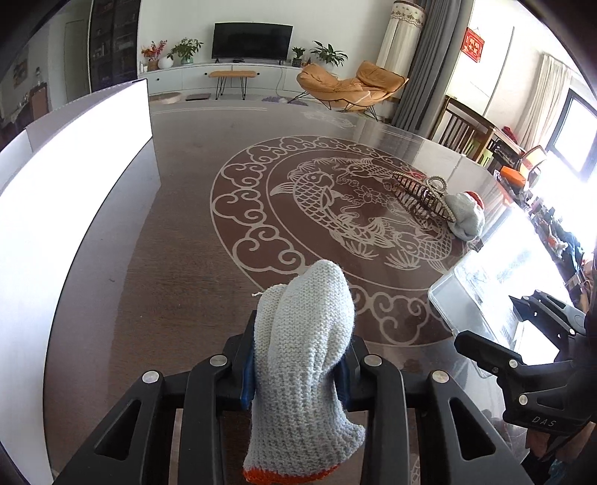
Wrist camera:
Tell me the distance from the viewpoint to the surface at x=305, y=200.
9 in

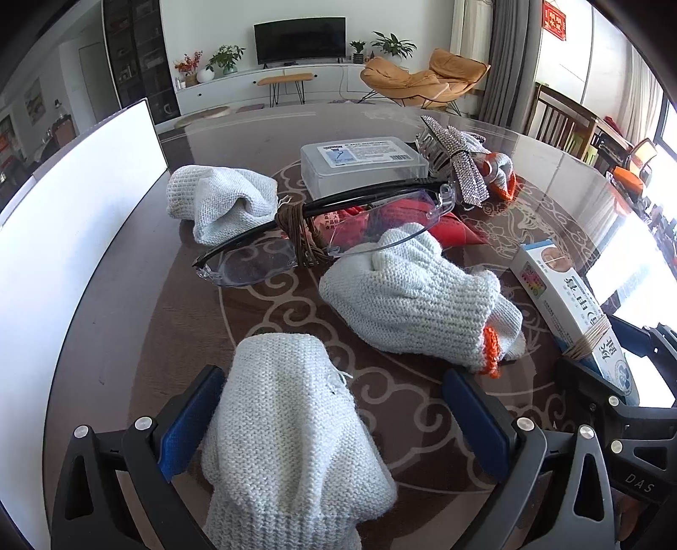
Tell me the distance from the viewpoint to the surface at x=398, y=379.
5 in

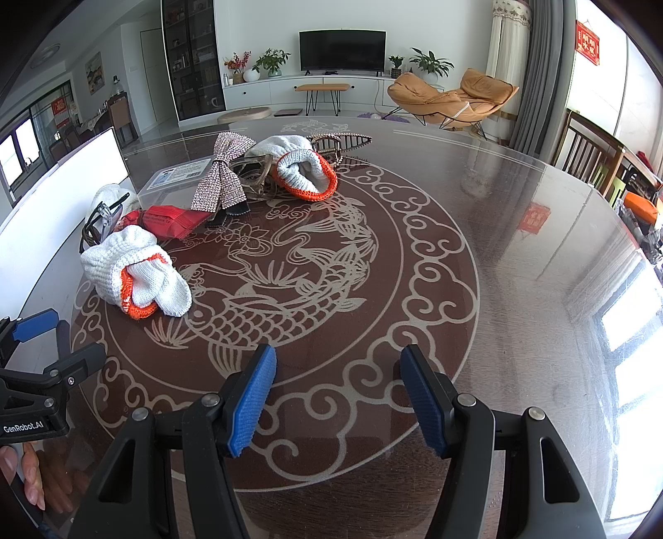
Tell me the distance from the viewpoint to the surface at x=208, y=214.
7 in

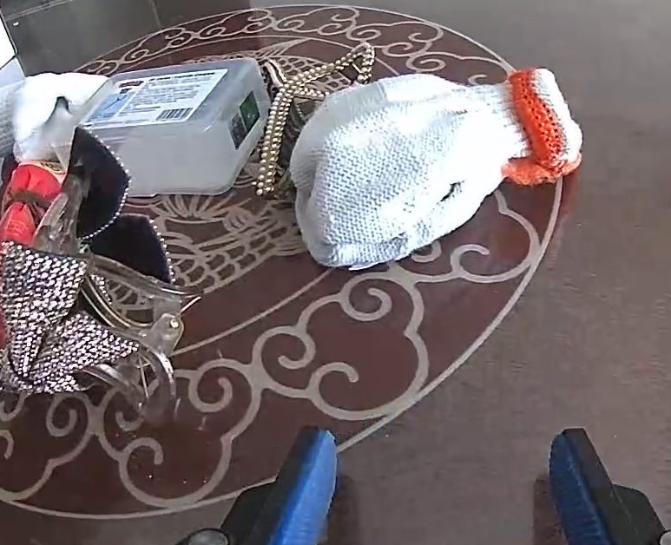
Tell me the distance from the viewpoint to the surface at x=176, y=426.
6 in

